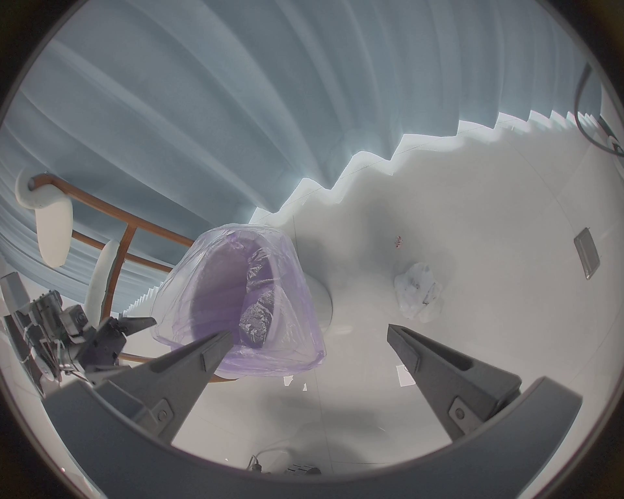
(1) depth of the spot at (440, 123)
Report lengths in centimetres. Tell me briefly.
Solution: Looks like 34.4 centimetres.
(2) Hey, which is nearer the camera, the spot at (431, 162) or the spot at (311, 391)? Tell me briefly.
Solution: The spot at (311, 391), it seems.
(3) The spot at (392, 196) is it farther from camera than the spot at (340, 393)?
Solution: Yes
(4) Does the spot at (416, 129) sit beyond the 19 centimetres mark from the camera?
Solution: Yes
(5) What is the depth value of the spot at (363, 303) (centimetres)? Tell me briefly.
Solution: Looks like 37.5 centimetres.
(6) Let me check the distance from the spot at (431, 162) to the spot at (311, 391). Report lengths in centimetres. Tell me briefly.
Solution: Around 72.1 centimetres, point to point.
